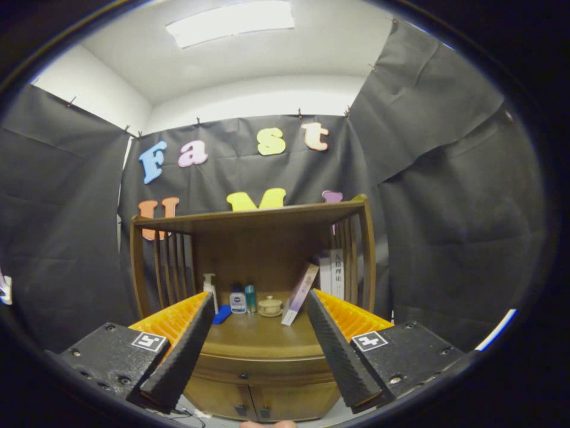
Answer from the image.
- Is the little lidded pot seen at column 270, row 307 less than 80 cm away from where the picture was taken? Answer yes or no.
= Yes.
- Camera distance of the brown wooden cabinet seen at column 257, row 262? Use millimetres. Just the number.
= 683
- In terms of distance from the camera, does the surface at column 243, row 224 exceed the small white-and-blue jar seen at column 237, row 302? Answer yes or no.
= No.
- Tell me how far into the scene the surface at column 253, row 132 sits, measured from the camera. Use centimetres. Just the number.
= 128.1
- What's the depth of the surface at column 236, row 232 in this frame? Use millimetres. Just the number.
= 699
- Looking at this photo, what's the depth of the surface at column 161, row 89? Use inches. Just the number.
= 64.0
